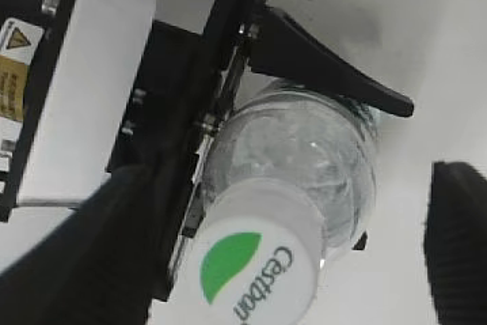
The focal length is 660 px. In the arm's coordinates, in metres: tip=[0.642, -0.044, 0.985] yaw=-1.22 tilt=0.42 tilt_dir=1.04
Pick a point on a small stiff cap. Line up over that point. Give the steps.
Small stiff cap: at (251, 280)
Going straight down, the gripper lands at: (384, 101)
Gap right in the picture ≈ -0.015 m
Gap up in the picture ≈ -0.022 m
Picture right, in the arm's axes = (cos(yaw), sin(yaw)) = (cos(-1.22), sin(-1.22)) = (0.344, -0.939)
Picture up, in the arm's axes = (-sin(yaw), cos(yaw)) = (0.939, 0.344)
Move = gap right · picture right + gap up · picture up = -0.015 · (0.344, -0.939) + (-0.022) · (0.939, 0.344) = (-0.026, 0.007) m
Target = tip + move = (0.642, -0.044) + (-0.026, 0.007) = (0.616, -0.037) m
Length of the move = √((-0.026)² + 0.007²) = 0.027 m
Lined up before moving (within 0.02 m)? 0.027 ≥ 0.02, so no
